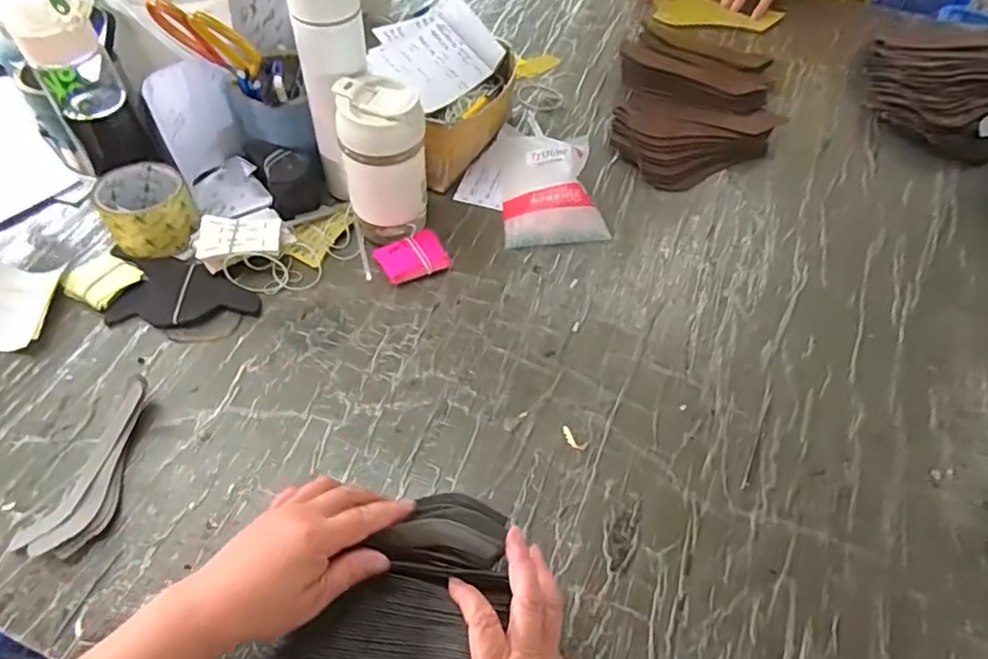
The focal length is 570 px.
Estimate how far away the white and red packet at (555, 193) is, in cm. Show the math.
Opposite edges: (532, 122), (532, 247)
Physical size ≈ 14.6 cm
Apparent size = 247 - 122 = 125 px
Depth = focal length * physical size / apparent size = 570 * 14.6 / 125 = 66.6 cm
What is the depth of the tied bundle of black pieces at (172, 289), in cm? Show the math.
Opposite edges: (105, 311), (261, 311)
Physical size ≈ 16.1 cm
Apparent size = 261 - 105 = 156 px
Depth = focal length * physical size / apparent size = 570 * 16.1 / 156 = 58.8 cm
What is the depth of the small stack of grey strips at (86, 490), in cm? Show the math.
Opposite edges: (144, 378), (9, 552)
Physical size ≈ 18.3 cm
Apparent size = sqrt((144 - 9)^2 + (552 - 378)^2) = 220 px
Depth = focal length * physical size / apparent size = 570 * 18.3 / 220 = 47.4 cm
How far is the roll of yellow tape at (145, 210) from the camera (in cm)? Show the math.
Opposite edges: (96, 210), (198, 210)
Physical size ≈ 10.9 cm
Apparent size = 198 - 96 = 102 px
Depth = focal length * physical size / apparent size = 570 * 10.9 / 102 = 60.9 cm
